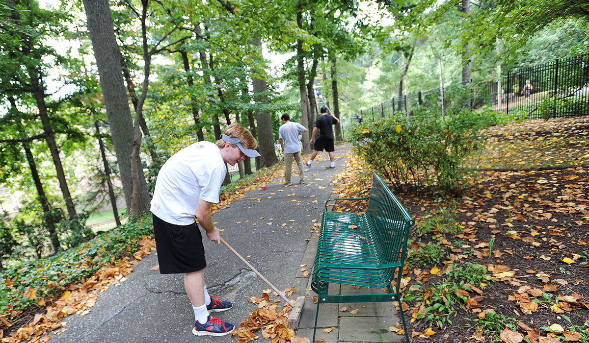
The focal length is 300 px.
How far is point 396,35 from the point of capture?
7645mm

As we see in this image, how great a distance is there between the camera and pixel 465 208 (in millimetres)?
4383

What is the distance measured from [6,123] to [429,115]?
482 inches

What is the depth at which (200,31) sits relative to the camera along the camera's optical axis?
1085 centimetres

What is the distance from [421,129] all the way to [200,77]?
26.5ft

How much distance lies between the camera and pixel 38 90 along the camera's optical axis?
9719mm

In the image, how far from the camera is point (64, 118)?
10.9m

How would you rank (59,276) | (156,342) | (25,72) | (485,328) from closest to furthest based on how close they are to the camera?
1. (485,328)
2. (156,342)
3. (59,276)
4. (25,72)

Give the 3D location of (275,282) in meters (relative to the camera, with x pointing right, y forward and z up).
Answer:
(-0.22, 3.44, -1.28)

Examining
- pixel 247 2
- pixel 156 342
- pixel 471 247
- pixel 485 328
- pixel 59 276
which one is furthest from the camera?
pixel 247 2

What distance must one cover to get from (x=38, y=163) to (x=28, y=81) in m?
6.63

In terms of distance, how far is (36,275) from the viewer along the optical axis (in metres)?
4.10

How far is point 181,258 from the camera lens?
2.54m

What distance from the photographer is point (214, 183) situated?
93.6 inches

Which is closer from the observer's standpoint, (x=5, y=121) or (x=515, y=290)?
(x=515, y=290)

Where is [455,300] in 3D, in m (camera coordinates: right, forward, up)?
(1.40, 2.60, -1.12)

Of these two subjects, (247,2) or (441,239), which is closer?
(441,239)

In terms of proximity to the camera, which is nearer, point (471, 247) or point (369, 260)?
point (369, 260)

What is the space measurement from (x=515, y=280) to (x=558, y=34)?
19733 millimetres

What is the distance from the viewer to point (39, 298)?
3662 mm

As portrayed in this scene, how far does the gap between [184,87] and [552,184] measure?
32.4ft

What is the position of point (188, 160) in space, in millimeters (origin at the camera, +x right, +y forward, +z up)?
(-859, 2430, 86)

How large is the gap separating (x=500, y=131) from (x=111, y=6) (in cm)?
1303
